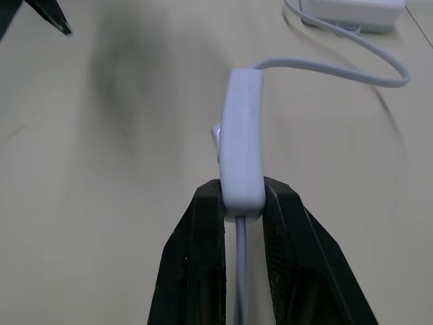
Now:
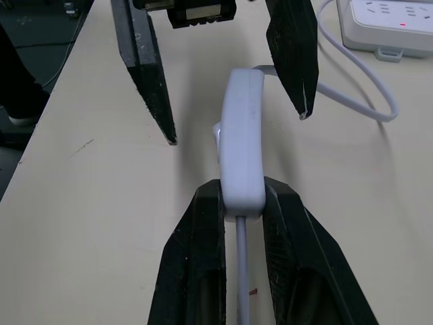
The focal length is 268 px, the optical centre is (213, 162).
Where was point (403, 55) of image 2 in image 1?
[361, 31]
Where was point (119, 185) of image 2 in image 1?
[53, 173]
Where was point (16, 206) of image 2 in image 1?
out of view
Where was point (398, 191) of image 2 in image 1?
[354, 166]
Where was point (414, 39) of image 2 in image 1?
[371, 13]
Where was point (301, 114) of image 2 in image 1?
moved
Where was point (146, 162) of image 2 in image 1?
[84, 146]
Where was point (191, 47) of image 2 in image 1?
[140, 25]
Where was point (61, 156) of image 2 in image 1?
out of view
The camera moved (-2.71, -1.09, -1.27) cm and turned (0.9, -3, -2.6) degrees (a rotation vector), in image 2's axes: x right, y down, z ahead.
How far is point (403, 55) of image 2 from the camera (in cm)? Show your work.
Same point in image 1: (361, 31)
Lens distortion: small
With the camera's turn undone = (361, 31) rotated by (-0.9, 3, 2.6) degrees = (385, 39)
Parallax in x = 385 - 403 = -18 px
Pixels from centre = 385 - 213 = 172 px
Depth = (focal length · move right - pixels from centre · move ahead) / parallax = (268 · (-2.71) - 172 · (-1.27)) / (-18) = (-726.28 - (-218.44)) / (-18) = -507.84 / (-18) = 28.2 cm
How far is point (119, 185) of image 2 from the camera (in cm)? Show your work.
Same point in image 1: (53, 173)
Lens distortion: small
With the camera's turn undone = (53, 173) rotated by (-0.9, 3, 2.6) degrees = (71, 170)
Parallax in x = 71 - 119 = -48 px
Pixels from centre = 71 - 213 = -142 px
Depth = (focal length · move right - pixels from centre · move ahead) / parallax = (268 · (-2.71) - (-142) · (-1.27)) / (-48) = (-726.28 - 180.34) / (-48) = -906.62 / (-48) = 18.9 cm
